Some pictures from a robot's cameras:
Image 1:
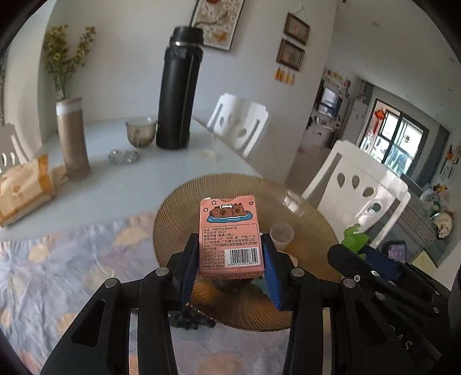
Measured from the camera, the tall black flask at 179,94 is 414 mm away.
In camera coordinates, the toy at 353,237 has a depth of 123 mm.
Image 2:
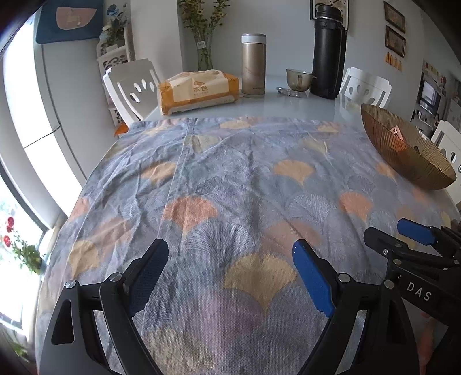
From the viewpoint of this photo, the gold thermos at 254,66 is 391 mm away.
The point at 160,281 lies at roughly 120 mm from the camera.
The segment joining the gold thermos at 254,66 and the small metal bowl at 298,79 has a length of 219 mm.
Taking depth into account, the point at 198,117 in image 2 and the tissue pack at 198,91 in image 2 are 77 mm apart.
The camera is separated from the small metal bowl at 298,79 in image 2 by 501 mm.
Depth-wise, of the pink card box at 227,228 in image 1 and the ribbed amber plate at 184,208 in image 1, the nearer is the pink card box.
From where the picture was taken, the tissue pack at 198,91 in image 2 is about 355 mm away.
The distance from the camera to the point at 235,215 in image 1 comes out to 118 mm.
